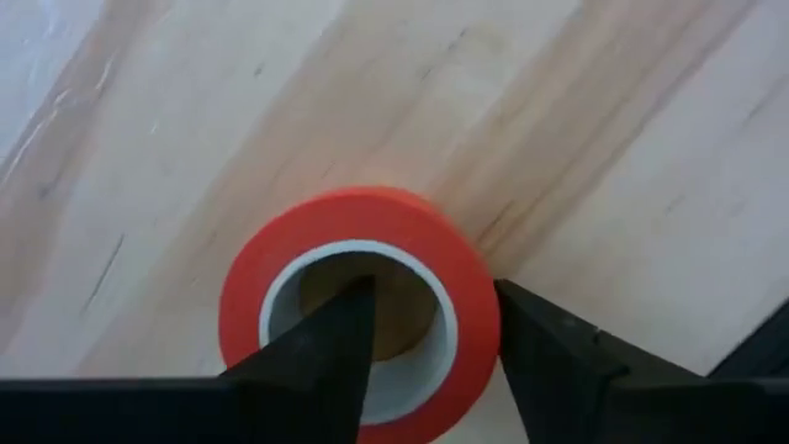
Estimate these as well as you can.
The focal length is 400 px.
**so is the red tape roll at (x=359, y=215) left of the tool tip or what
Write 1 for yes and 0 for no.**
1

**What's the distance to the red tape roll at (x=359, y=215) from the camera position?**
0.084 m

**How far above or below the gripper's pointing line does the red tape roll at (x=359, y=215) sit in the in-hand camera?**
up by 0.029 m

